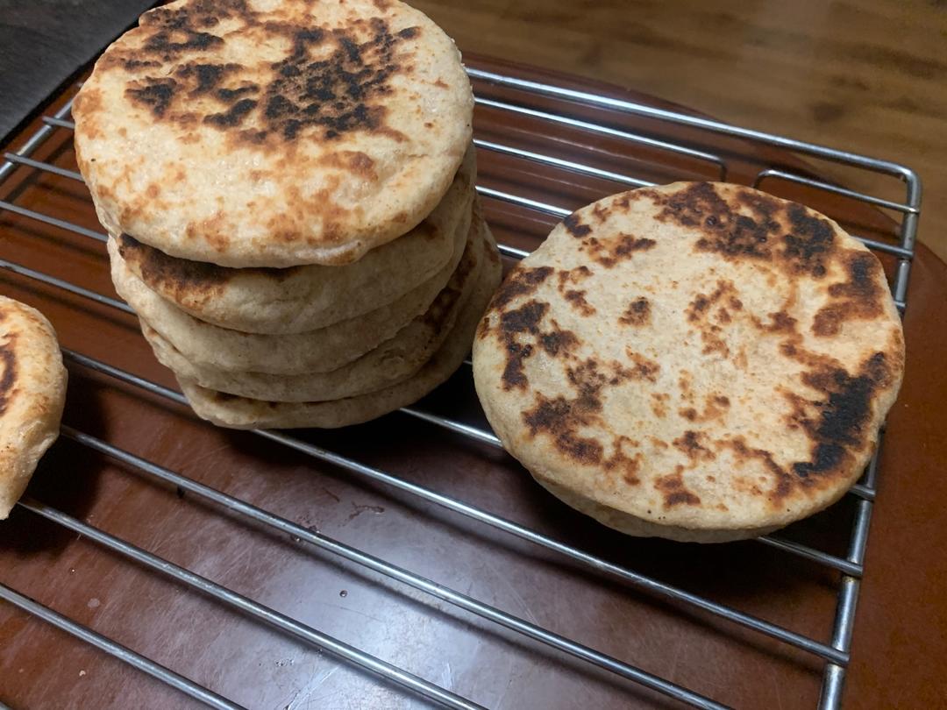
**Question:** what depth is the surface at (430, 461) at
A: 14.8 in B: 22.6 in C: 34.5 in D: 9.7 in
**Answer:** A

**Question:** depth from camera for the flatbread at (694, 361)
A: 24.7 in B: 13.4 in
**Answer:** B

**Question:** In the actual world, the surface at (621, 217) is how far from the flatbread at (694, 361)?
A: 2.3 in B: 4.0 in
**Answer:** A

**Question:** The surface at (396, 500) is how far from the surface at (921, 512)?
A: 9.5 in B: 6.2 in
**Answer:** B

